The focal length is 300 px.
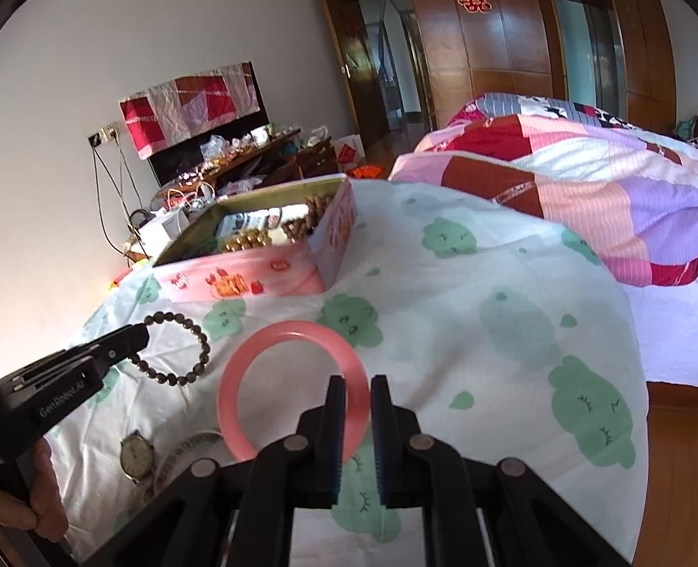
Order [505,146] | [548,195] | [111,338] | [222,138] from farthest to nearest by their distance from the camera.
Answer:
[222,138], [505,146], [548,195], [111,338]

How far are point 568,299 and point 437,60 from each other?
3.06 m

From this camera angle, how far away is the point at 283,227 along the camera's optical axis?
30.1 centimetres

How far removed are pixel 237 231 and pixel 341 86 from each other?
3.01m

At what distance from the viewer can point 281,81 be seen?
1.94m

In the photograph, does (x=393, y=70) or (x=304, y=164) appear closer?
(x=304, y=164)

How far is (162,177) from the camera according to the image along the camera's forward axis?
1.25 metres

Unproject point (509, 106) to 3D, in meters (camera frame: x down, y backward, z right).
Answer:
(-0.723, -0.925, 0.629)

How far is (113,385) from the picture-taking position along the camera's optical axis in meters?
0.21

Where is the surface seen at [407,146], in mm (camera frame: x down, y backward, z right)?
(-1503, -2995, 627)

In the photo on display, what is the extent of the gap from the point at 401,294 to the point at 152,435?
211mm

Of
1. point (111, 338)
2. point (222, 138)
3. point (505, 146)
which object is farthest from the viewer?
point (222, 138)

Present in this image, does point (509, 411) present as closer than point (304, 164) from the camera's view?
Yes

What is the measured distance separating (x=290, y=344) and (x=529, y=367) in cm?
15.4

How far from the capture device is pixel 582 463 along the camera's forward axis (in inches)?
3.37

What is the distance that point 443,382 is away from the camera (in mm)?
151

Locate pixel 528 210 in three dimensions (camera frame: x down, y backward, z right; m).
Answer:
(-0.118, -0.397, 0.276)

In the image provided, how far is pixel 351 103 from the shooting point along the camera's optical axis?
9.094 ft

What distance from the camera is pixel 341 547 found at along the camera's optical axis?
9.2 centimetres

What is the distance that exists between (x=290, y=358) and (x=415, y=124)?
445.4cm

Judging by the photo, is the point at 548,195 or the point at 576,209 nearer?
the point at 576,209

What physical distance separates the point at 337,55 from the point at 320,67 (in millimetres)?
386

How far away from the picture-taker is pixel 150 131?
1.09m
